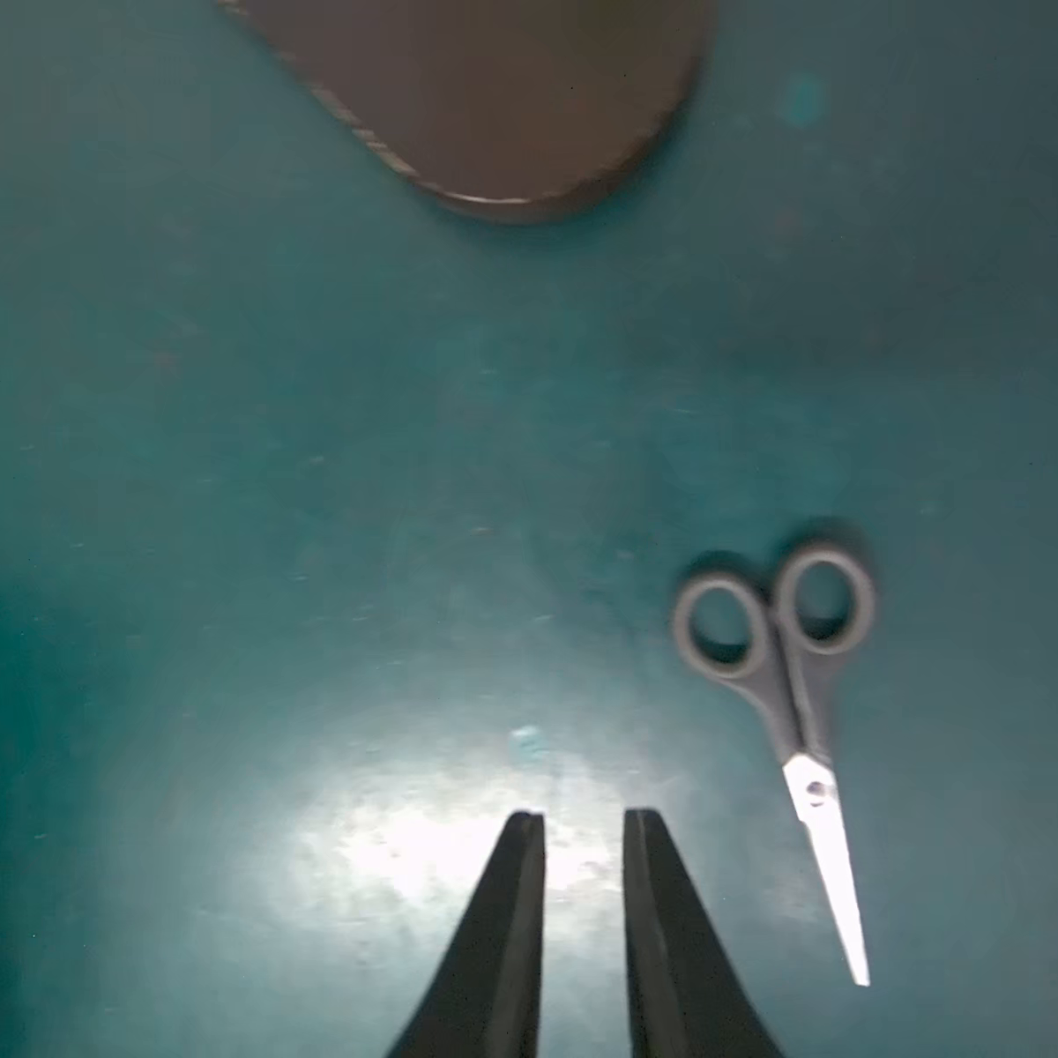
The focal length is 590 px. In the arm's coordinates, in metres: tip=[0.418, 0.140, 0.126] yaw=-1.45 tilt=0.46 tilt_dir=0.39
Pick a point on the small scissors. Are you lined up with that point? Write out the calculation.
Small scissors: at (787, 670)
Where the gripper would land: (596, 672)
Gap right in the image ≈ 0.063 m
Gap up in the image ≈ 0.004 m
Image right, in the arm's axes = (cos(yaw), sin(yaw)) = (cos(-1.45), sin(-1.45)) = (0.121, -0.993)
Image up, in the arm's axes = (-sin(yaw), cos(yaw)) = (0.993, 0.121)
Move = gap right × image right + gap up × image up = 0.063 × (0.121, -0.993) + 0.004 × (0.993, 0.121) = (0.012, -0.062) m
Goal = tip + move = (0.418, 0.140) + (0.012, -0.062) = (0.430, 0.078) m
Distance to move = √(0.012² + (-0.062)²) = 0.063 m
Lined up (within 0.02 m)? 0.063 ≥ 0.02, so no
